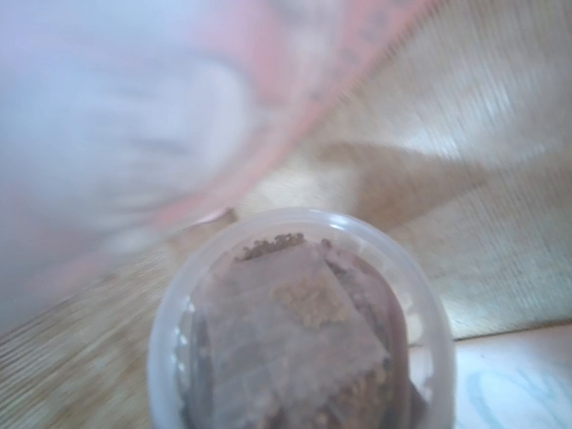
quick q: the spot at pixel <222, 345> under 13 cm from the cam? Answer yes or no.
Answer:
yes
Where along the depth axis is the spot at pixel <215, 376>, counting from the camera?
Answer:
~6.0 cm
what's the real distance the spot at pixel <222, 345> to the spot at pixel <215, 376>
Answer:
~0.8 cm
